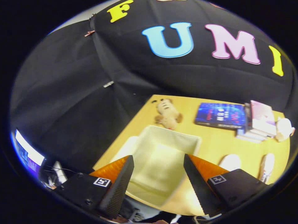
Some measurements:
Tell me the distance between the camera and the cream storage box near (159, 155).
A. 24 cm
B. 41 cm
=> B.
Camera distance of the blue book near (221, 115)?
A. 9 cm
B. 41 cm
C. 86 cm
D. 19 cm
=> B.
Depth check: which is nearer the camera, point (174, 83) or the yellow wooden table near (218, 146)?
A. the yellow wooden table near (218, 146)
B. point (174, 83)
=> A.
